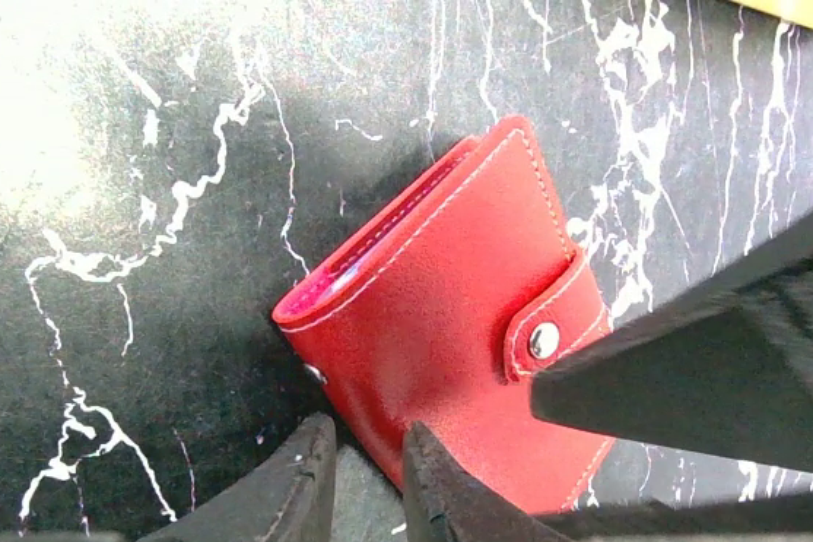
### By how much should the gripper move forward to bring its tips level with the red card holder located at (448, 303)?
approximately 22 mm

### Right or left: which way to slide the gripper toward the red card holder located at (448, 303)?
right

